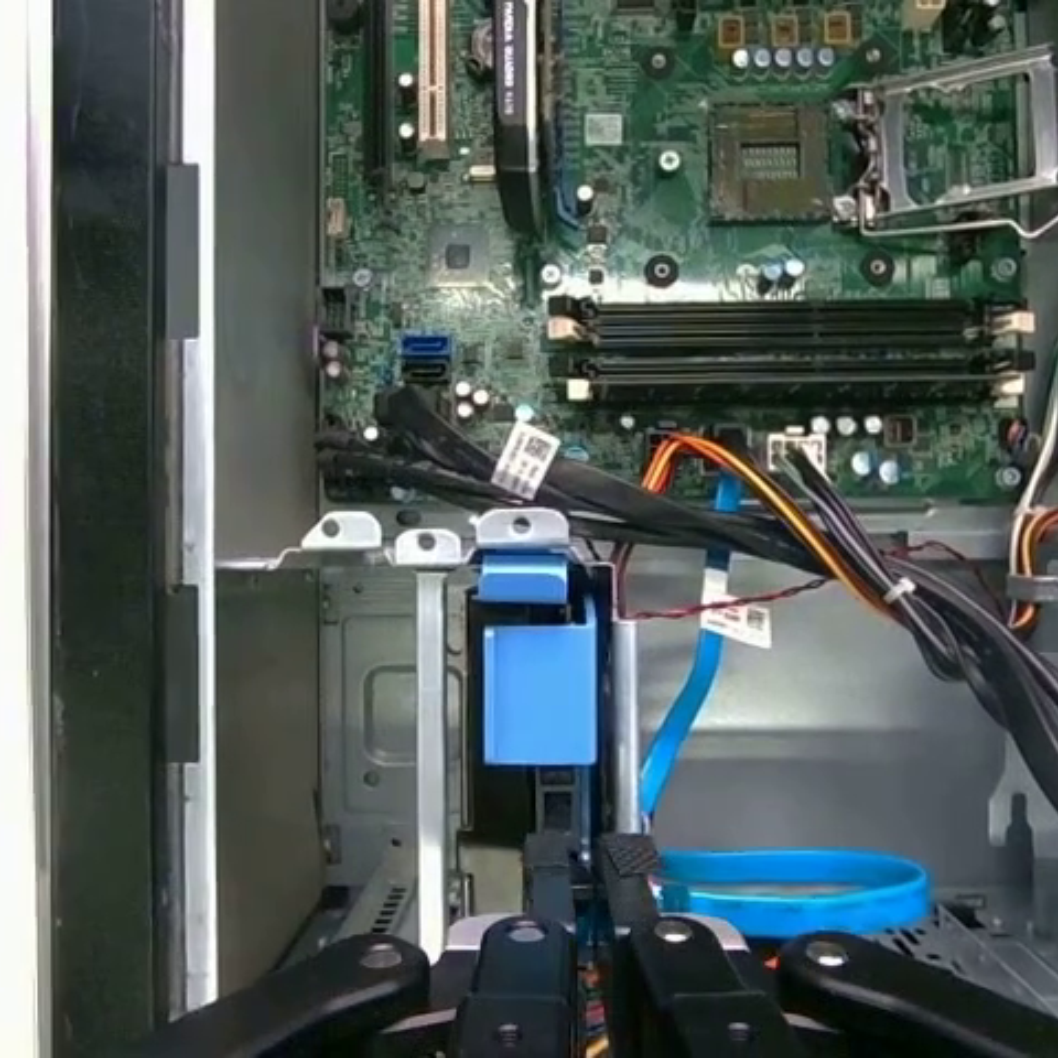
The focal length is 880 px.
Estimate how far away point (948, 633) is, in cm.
24.2
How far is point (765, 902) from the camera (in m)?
0.163
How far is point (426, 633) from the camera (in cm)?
17.0
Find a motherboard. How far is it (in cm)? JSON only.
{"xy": [600, 236], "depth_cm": 30.6}
